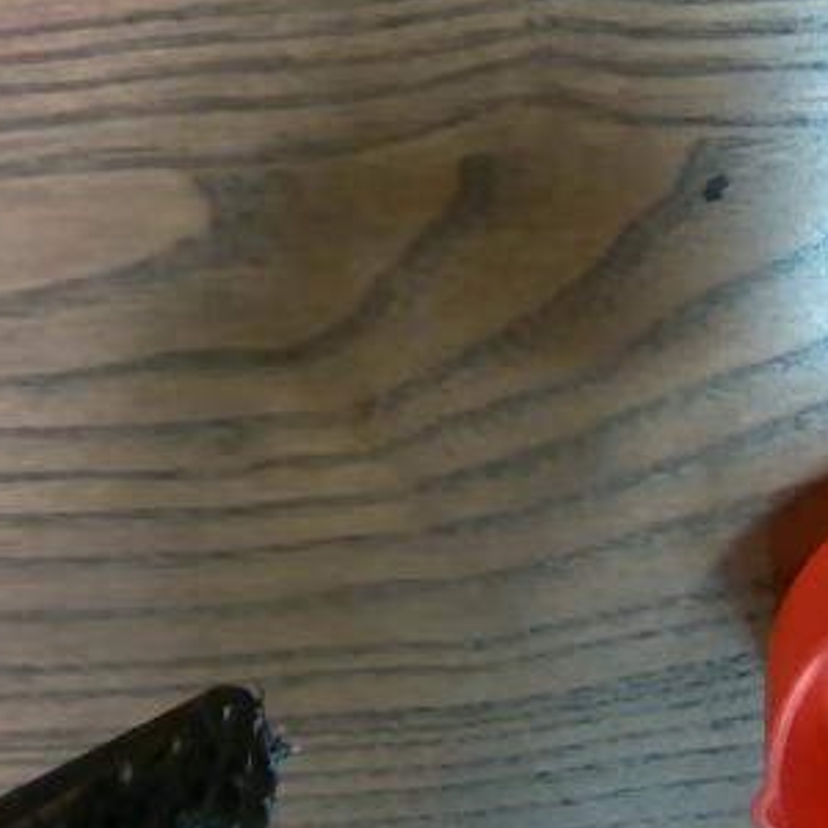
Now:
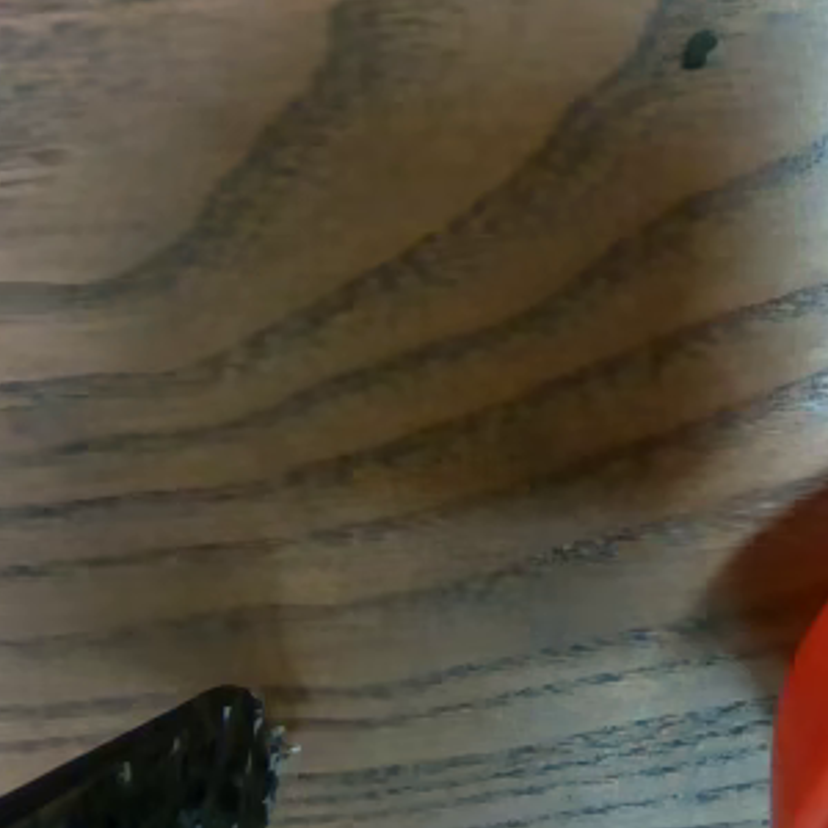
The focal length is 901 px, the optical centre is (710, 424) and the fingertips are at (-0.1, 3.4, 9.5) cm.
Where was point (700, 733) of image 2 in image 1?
[715, 676]
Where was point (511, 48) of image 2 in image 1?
[585, 187]
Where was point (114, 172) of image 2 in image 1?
[303, 272]
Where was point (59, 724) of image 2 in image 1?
[241, 669]
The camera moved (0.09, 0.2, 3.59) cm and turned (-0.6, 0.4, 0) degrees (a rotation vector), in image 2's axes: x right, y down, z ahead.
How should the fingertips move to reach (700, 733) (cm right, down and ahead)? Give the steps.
Match in image 1: (715, 676)
Lens distortion: small
Corrected for the turn = (715, 676) rotated by (0.6, -0.4, 0) degrees = (709, 666)
Shift in y = 666 - 733 = -67 px
Pixels from centre = 666 - 424 = 242 px
Depth = (focal length * move down - pixels from centre * move ahead) / shift = (901 * 0.2 - 242 * 3.59) / (-67) = (180.2 - 868.78) / (-67) = -688.58 / (-67) = 10.3 cm
Right of the camera = (x - centre x) * depth / focal length = (700 - 710) * 10.3 / 901 = -0.1 cm
Down from the camera = (y - centre y) * depth / focal length = (733 - 424) * 10.3 / 901 = 3.5 cm
From the fingertips = (right, down, depth) - fingertips = (-0.1, 3.5, 10.3) - (-0.1, 3.4, 9.5) = (0.0, 0.1, 0.8) cm
Between the fingers? maybe
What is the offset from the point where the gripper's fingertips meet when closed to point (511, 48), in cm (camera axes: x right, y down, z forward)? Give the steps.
Match in image 1: (585, 187)
Lens distortion: small
Corrected for the turn = (585, 187) rotated by (0.6, -0.4, 0) degrees = (578, 177)
Shift in y = 177 - 48 = 129 px
Pixels from centre = 177 - 424 = -247 px
Depth = (focal length * move down - pixels from centre * move ahead) / shift = (901 * 0.2 - (-247) * 3.59) / 129 = (180.2 - (-886.73)) / 129 = 1066.93 / 129 = 8.3 cm
Right of the camera = (x - centre x) * depth / focal length = (511 - 710) * 8.3 / 901 = -1.8 cm
Down from the camera = (y - centre y) * depth / focal length = (48 - 424) * 8.3 / 901 = -3.5 cm
From the fingertips = (right, down, depth) - fingertips = (-1.8, -3.5, 8.3) - (-0.1, 3.4, 9.5) = (-1.7, -6.9, -1.2) cm
Between the fingers? no
